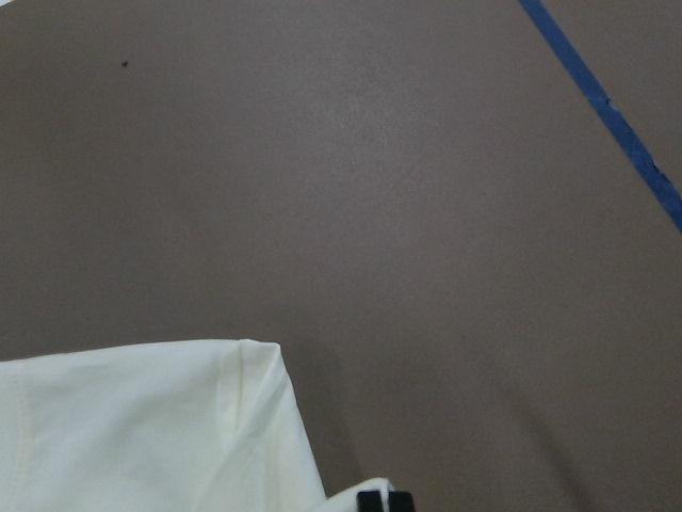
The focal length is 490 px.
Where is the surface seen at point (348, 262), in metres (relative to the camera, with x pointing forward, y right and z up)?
(0.242, 0.003, -0.004)

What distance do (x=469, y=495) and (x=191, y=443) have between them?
12.6cm

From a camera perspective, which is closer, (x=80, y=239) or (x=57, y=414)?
(x=57, y=414)

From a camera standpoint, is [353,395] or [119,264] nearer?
[353,395]

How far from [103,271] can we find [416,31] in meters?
0.21

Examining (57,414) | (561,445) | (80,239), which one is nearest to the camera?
(561,445)

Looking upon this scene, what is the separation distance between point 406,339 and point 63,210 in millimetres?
193

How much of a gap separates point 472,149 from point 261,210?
0.369ft

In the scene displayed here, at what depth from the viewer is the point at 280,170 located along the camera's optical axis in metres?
0.26

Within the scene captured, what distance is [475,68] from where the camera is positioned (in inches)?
10.37

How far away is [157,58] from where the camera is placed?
28.2 cm

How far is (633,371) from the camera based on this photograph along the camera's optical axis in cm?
21.8

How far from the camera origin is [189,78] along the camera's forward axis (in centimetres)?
27.7

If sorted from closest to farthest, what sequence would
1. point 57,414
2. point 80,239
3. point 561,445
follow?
1. point 561,445
2. point 57,414
3. point 80,239

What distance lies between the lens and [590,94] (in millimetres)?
253

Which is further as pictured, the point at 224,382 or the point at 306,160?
the point at 306,160

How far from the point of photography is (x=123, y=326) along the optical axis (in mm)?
244

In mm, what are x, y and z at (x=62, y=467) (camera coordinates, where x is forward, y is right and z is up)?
(229, -130, -99)

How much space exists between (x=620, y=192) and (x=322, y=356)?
16.5cm

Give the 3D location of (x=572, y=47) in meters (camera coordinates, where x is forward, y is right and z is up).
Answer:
(0.262, 0.123, 0.110)

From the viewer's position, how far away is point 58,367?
241 millimetres

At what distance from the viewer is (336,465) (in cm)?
21.9

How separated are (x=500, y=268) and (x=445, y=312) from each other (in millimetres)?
34
